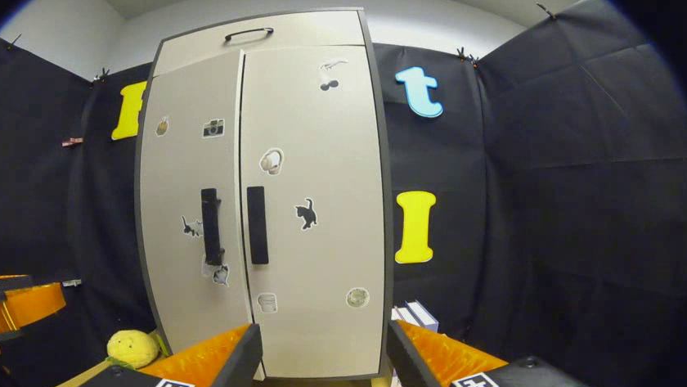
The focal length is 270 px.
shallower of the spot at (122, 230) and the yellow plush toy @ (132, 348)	the yellow plush toy @ (132, 348)
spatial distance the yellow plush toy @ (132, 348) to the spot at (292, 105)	33.7 inches
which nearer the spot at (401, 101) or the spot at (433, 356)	the spot at (433, 356)
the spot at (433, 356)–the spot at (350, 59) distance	22.3 inches
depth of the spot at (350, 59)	19.1 inches
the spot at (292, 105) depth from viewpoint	18.2 inches
